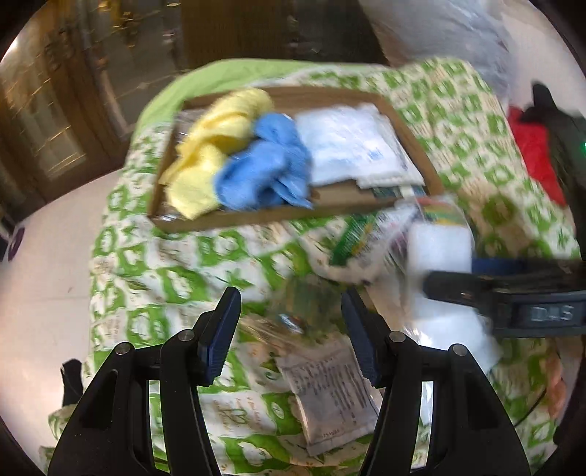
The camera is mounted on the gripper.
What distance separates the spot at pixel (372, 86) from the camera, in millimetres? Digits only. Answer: 285
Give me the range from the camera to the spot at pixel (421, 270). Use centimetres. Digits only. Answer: 14.9
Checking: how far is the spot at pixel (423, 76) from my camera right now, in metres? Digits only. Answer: 0.261
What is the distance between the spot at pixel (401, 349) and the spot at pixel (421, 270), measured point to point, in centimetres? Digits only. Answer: 10.2
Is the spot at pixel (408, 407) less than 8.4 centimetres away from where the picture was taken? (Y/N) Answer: Y.
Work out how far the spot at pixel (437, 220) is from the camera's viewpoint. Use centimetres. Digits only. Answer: 17.6
